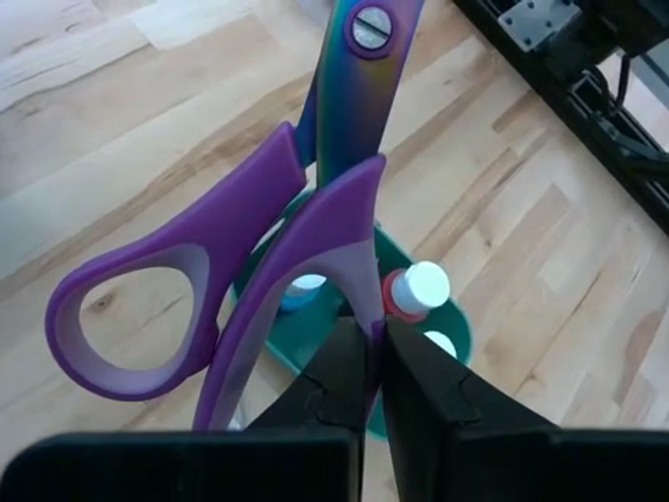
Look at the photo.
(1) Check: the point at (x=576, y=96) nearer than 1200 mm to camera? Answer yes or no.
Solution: Yes.
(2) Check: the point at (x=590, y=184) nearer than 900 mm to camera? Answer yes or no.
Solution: Yes.
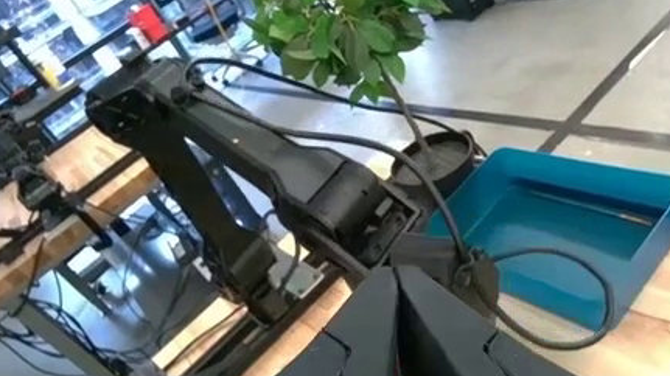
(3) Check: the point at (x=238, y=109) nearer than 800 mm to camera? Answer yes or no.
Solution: Yes.
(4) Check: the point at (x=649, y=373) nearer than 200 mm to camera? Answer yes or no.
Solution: No.
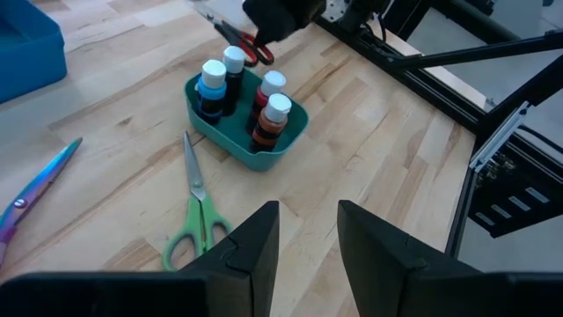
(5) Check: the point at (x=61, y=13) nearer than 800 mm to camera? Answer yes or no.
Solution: Yes.
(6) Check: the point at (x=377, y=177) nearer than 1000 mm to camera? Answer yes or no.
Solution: Yes.
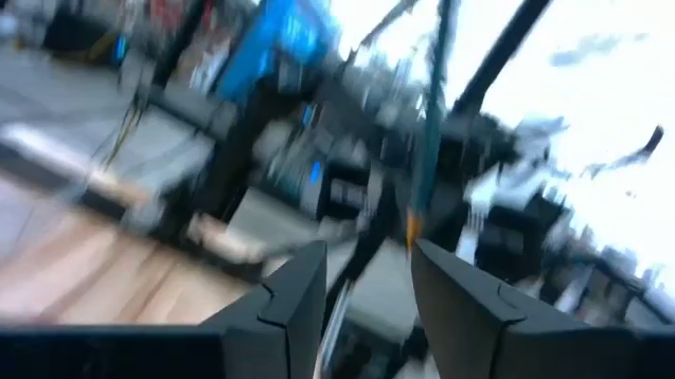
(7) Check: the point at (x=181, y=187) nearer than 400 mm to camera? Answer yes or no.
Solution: No.
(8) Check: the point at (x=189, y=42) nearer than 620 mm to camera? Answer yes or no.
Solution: No.
